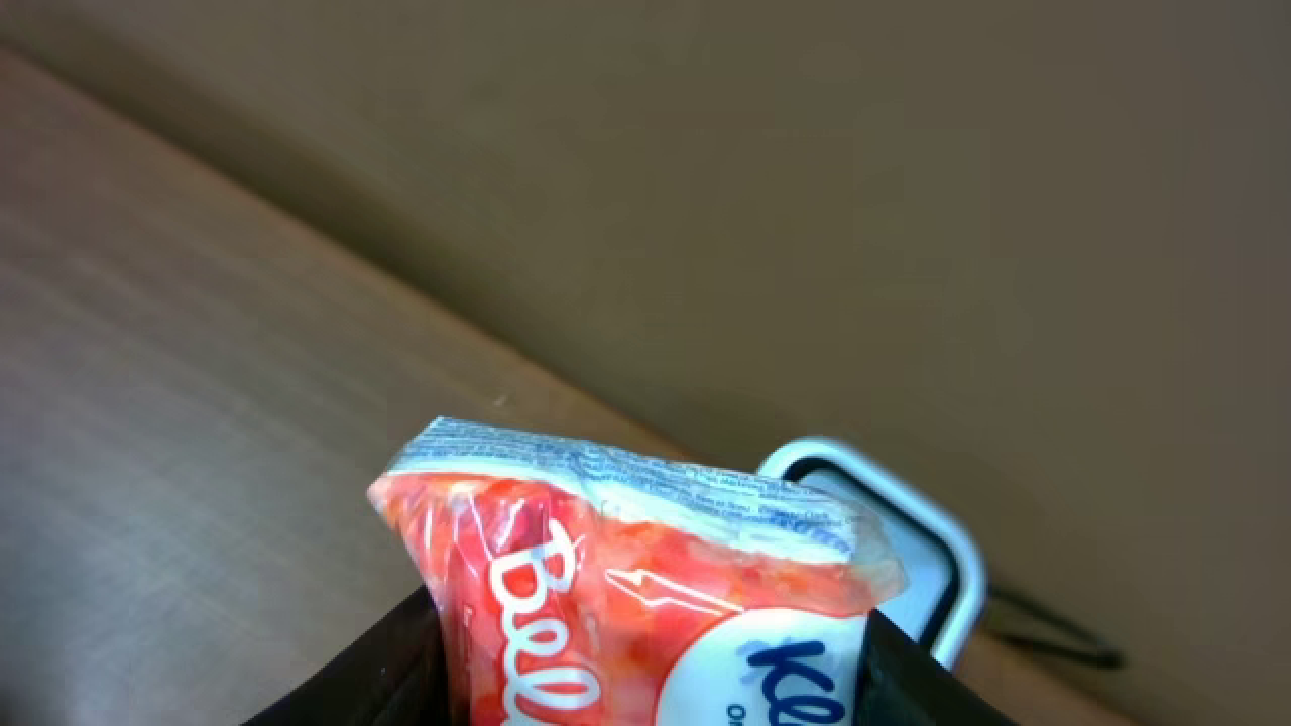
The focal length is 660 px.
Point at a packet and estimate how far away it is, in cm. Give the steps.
Pixel: (656, 587)
Edge pixels: (417, 564), (863, 637)
Size in pixels = √((863 − 417)² + (637 − 564)²) = 452 px
Actual size ≈ 5.8 cm
Depth = focal length × actual size / size in pixels = 660 × 5.8 / 452 = 8.5 cm
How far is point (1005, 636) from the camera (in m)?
0.315
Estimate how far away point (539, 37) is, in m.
0.250
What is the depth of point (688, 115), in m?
0.241
